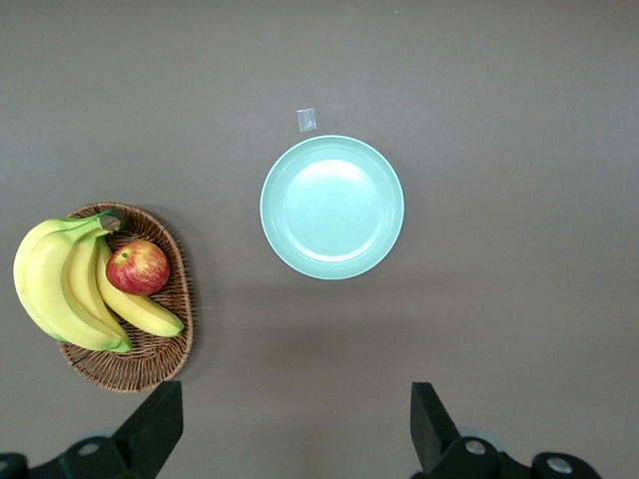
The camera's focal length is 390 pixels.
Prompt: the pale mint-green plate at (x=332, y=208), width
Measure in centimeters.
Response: I'd estimate 19.9 cm.

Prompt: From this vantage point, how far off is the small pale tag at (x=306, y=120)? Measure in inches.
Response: Depth: 21.3 in.

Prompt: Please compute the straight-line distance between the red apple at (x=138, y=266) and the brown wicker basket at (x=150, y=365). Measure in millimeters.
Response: roughly 163 mm

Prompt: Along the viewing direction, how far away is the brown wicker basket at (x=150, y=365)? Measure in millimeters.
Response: Looks like 572 mm.

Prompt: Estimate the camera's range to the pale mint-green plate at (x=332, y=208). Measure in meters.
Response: 0.550 m or so.

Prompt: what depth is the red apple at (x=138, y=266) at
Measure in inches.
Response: It's roughly 20.1 in from the lens.

